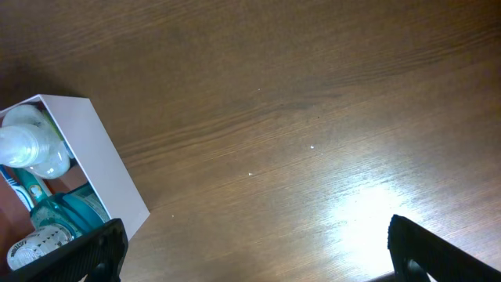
The side of the gripper that the toothbrush is on is the left.
The along-axis distance from the fingertips to the toothbrush works out to 208 mm.
